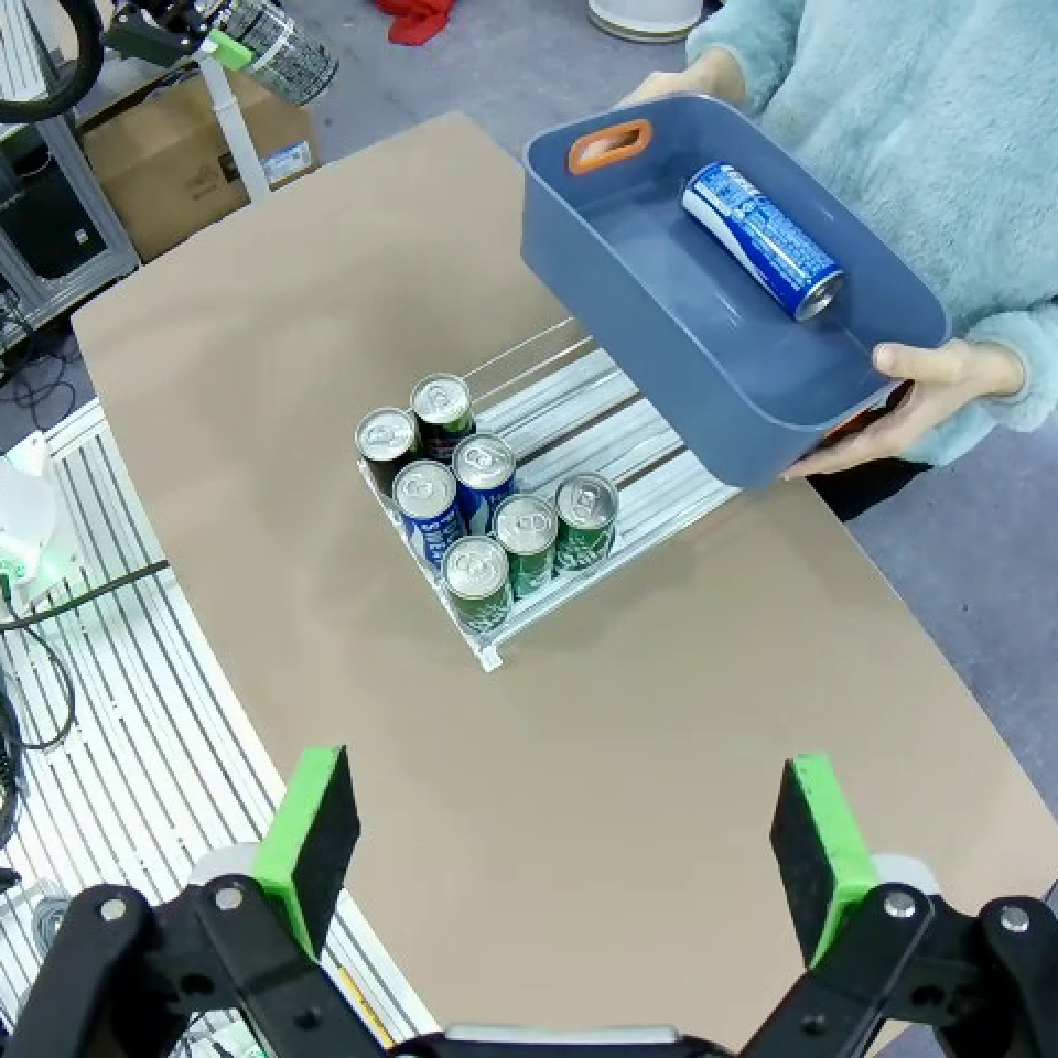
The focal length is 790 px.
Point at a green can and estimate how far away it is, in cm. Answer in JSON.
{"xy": [587, 501], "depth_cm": 62.9}
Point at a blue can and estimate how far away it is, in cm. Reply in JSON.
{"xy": [426, 490], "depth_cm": 62.7}
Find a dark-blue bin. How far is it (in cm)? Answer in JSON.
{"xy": [631, 281], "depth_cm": 49.5}
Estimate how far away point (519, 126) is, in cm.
211.9
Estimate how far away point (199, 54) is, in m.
0.416
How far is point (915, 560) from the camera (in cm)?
171.9
